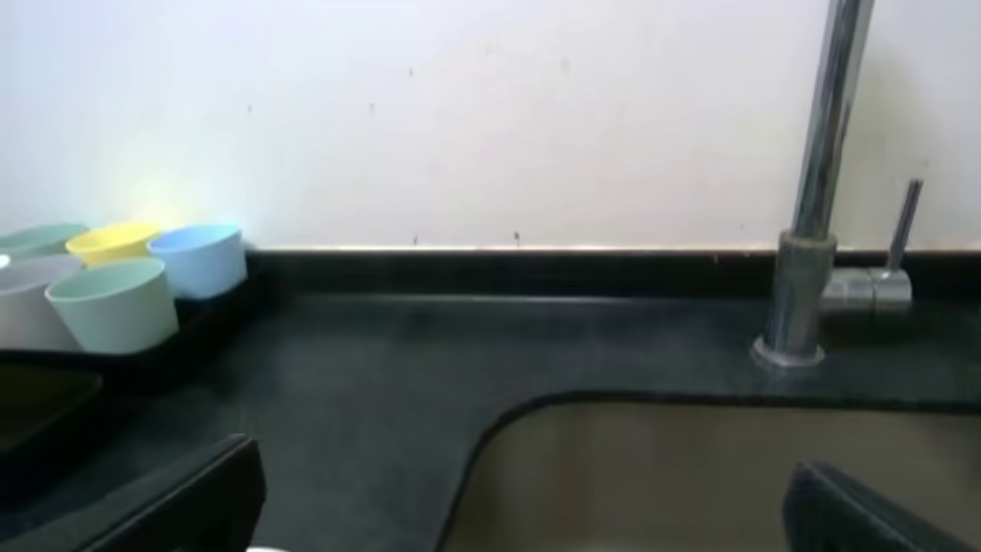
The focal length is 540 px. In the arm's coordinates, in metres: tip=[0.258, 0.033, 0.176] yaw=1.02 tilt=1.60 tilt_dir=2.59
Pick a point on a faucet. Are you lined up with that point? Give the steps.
Faucet: at (812, 288)
Spot straight below the gripper: below the picture
Offset right in the picture ≈ 0.177 m
Offset up in the picture ≈ 0.250 m
Picture right, in the arm's axes = (cos(yaw), sin(yaw)) = (cos(1.02), sin(1.02)) = (0.523, 0.852)
Picture up, in the arm's axes = (-sin(yaw), cos(yaw)) = (-0.852, 0.523)
Move = offset right · picture right + offset up · picture up = 0.177 · (0.523, 0.852) + 0.250 · (-0.852, 0.523) = (-0.120, 0.282) m
New position = tip + move = (0.258, 0.033) + (-0.120, 0.282) = (0.138, 0.315) m
Length of the move = √((-0.120)² + 0.282²) = 0.306 m
Lined up (within 0.02 m)? 0.306 ≥ 0.02, so no
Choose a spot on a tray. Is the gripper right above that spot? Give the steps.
Tray: at (140, 373)
Spot straight below the gripper: below the picture
Offset right in the picture ≈ -0.288 m
Offset up in the picture ≈ 0.234 m
Picture right, in the arm's axes = (cos(yaw), sin(yaw)) = (cos(1.02), sin(1.02)) = (0.523, 0.852)
Picture up, in the arm's axes = (-sin(yaw), cos(yaw)) = (-0.852, 0.523)
Move = offset right · picture right + offset up · picture up = -0.288 · (0.523, 0.852) + 0.234 · (-0.852, 0.523) = (-0.350, -0.123) m
New position = tip + move = (0.258, 0.033) + (-0.350, -0.123) = (-0.092, -0.090) m
Length of the move = √((-0.350)² + (-0.123)²) = 0.371 m
Lined up (within 0.02 m)? 0.371 ≥ 0.02, so no
